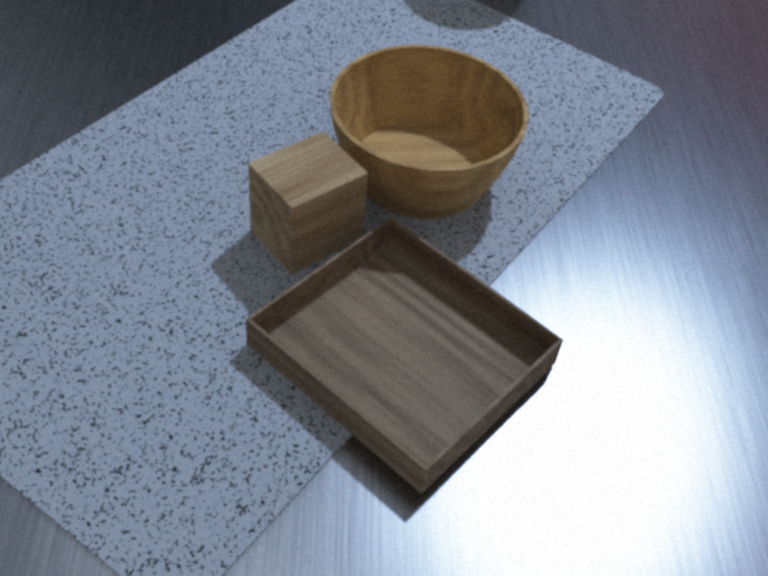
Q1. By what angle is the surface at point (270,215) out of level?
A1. 90°

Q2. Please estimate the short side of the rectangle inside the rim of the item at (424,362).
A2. 3.7 inches

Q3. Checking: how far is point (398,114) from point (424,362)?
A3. 6.7 inches

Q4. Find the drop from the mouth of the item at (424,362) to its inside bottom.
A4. 0.7 inches

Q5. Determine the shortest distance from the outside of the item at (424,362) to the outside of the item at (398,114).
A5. 0.5 inches

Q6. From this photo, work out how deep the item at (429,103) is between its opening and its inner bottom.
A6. 1.7 inches

